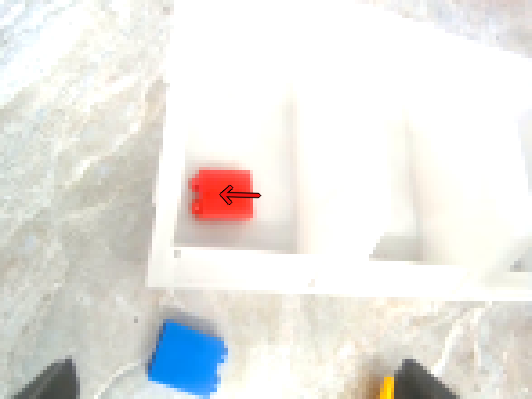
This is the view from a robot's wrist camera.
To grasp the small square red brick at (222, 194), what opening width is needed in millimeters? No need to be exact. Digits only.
39
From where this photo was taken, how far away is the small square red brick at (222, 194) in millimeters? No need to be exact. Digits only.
227
